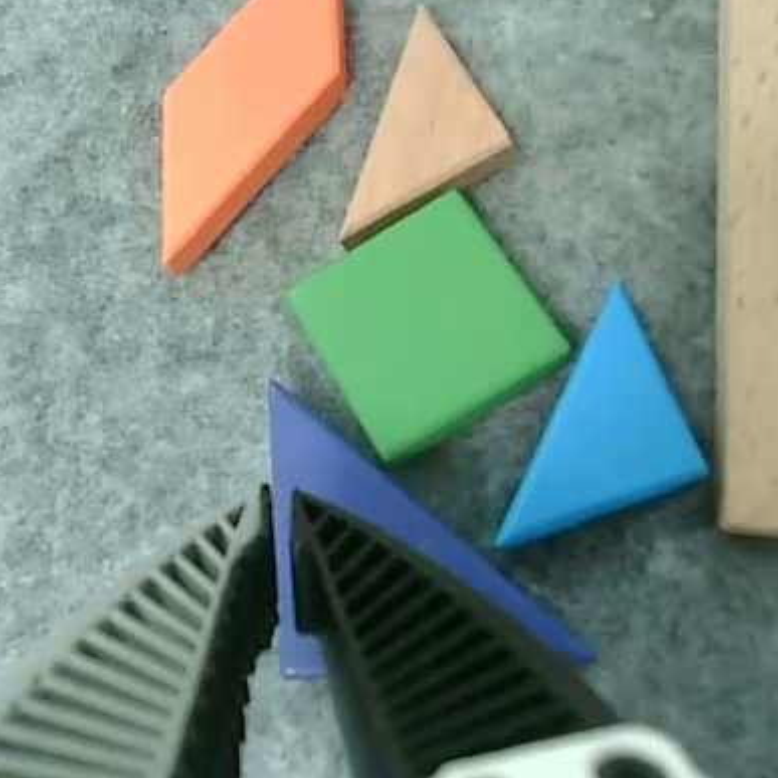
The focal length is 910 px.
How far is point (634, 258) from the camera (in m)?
0.160
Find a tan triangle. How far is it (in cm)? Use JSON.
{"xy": [425, 129], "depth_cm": 16.2}
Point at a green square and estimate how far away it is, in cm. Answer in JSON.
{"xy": [425, 328], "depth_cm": 14.8}
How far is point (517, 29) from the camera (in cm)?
17.1
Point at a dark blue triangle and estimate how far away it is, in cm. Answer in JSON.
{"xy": [356, 485], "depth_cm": 13.9}
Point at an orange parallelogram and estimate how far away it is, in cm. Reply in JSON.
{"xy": [252, 93], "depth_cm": 17.0}
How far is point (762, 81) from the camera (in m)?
0.143
